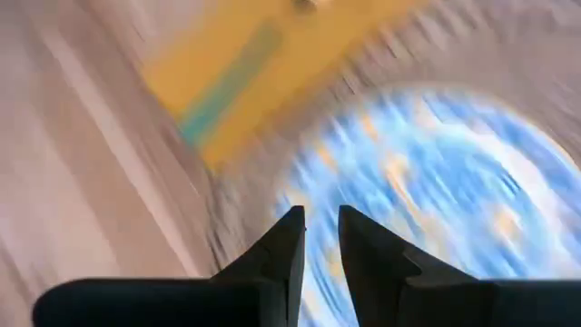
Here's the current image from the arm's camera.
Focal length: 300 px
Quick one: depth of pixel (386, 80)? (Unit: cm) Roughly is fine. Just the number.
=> 22
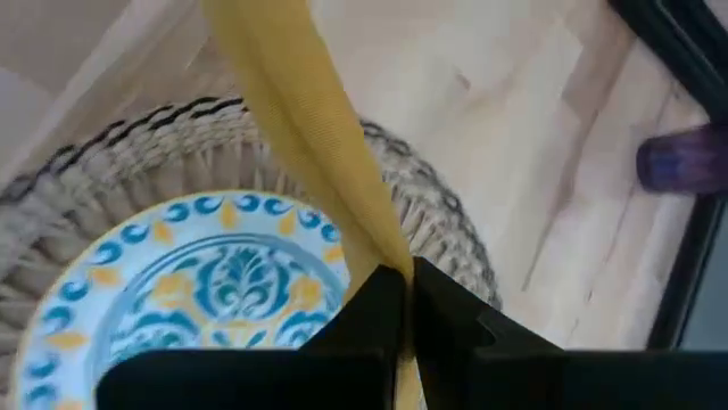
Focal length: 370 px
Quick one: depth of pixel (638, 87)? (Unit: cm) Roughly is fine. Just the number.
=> 38
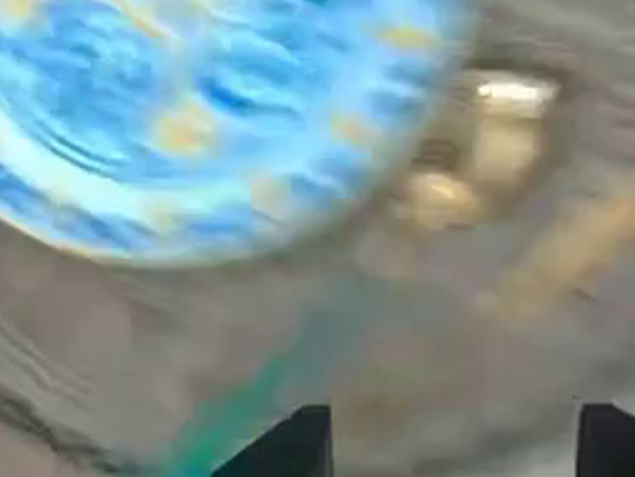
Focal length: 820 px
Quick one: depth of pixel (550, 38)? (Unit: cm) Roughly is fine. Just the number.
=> 28
